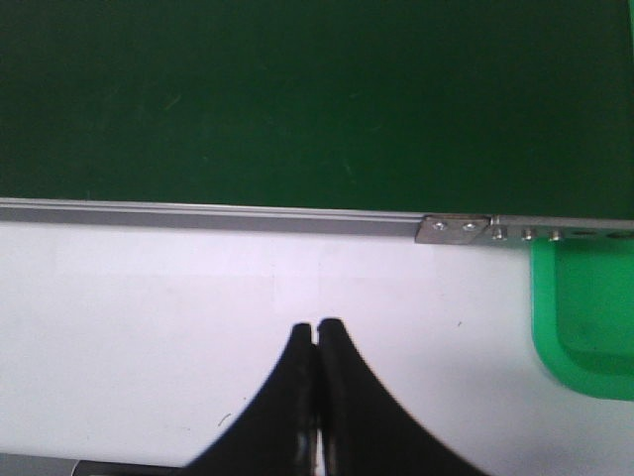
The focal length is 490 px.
so is the green tray located at (581, 278) left of the tool tip or what
Answer:
no
What's the forward offset of the green tray located at (581, 278) from the fingertips along the tool axis? No need to be exact. Tell me briefly.
Answer:
About 7 inches, forward only.
